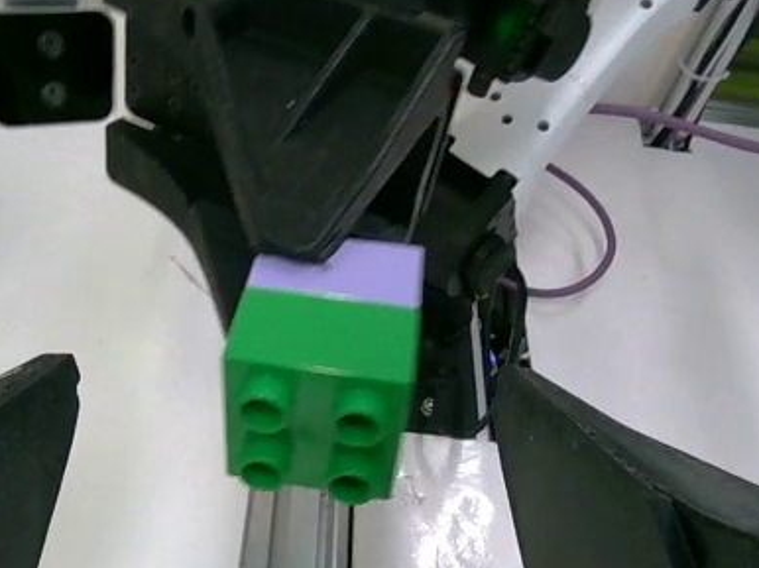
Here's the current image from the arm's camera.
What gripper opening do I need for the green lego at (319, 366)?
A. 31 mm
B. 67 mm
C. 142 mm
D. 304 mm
A

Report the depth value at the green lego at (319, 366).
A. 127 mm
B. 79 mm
A

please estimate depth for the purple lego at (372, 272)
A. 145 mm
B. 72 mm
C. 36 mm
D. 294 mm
A

